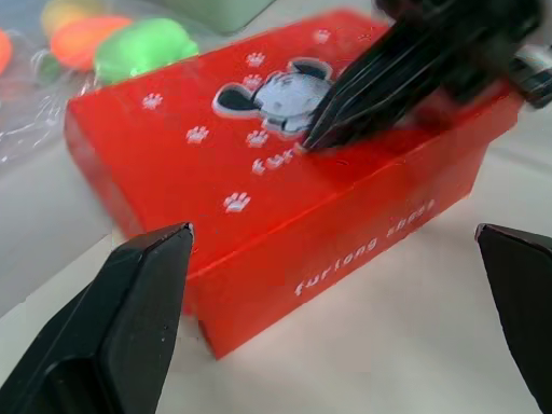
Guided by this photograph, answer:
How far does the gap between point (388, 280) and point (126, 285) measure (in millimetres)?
185

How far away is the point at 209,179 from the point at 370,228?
0.083m

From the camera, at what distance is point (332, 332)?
0.213 meters

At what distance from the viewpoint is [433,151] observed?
0.649 ft

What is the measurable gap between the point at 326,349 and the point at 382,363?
2.8cm

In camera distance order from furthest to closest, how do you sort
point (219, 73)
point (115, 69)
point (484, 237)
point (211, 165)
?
point (115, 69) > point (219, 73) > point (211, 165) > point (484, 237)

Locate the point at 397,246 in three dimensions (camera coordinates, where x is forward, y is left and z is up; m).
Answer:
(0.247, -0.072, -0.023)

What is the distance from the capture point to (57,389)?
0.192 ft

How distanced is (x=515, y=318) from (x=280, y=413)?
133 millimetres

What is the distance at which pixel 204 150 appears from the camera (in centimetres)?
20.6

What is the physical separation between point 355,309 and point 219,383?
0.253ft

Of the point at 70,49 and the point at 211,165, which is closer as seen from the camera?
the point at 211,165

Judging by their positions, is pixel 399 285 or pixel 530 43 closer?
pixel 530 43

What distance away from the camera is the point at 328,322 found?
0.217 m

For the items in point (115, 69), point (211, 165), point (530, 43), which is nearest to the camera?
point (530, 43)

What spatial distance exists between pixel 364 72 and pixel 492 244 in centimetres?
10.9

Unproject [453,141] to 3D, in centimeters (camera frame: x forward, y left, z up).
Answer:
(20.3, -8.7, 3.2)

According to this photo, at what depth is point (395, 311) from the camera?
21.7cm

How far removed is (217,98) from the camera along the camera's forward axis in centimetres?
23.5

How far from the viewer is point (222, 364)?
20.6 centimetres

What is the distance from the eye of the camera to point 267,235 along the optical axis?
0.545 ft

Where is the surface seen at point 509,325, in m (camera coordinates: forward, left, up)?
(0.086, -0.050, -0.025)
